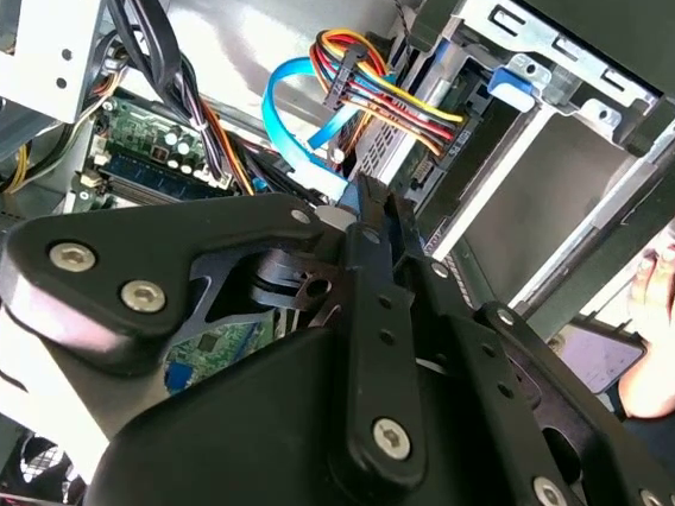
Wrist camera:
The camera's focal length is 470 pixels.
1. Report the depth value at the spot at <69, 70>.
The camera is 6.0 inches from the spot at <69, 70>.
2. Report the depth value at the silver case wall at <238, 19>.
The camera is 11.5 inches from the silver case wall at <238, 19>.
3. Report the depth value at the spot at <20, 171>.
The camera is 11.9 inches from the spot at <20, 171>.
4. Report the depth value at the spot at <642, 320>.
The camera is 16.9 inches from the spot at <642, 320>.
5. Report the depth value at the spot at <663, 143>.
The camera is 6.8 inches from the spot at <663, 143>.
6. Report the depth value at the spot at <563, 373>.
The camera is 4.1 inches from the spot at <563, 373>.
